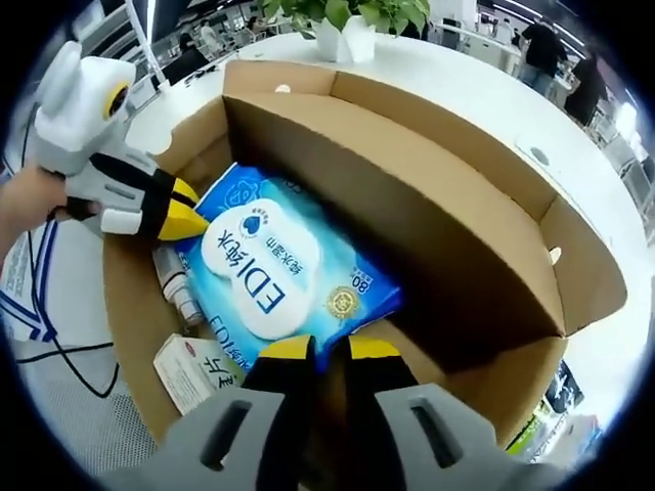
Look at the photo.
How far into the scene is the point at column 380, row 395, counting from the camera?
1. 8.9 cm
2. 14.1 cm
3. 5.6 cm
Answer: 3
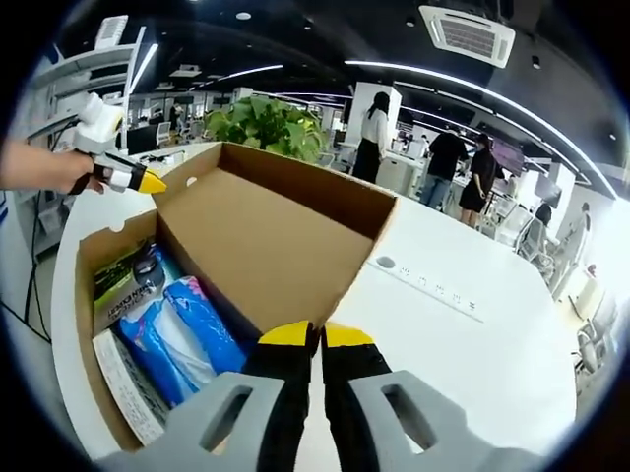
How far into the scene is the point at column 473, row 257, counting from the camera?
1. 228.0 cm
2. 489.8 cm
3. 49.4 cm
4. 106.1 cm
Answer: 3
